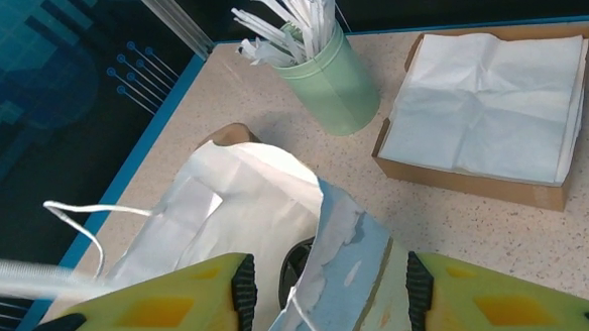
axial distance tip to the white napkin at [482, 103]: 36.4 cm.
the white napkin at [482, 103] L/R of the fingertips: Right.
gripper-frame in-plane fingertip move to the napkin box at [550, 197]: 22.1 cm to the right, then 16.3 cm down.
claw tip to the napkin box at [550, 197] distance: 37.0 cm.
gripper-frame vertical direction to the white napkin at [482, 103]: Down.
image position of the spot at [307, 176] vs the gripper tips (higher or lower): Higher.
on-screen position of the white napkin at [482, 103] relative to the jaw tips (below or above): Above.
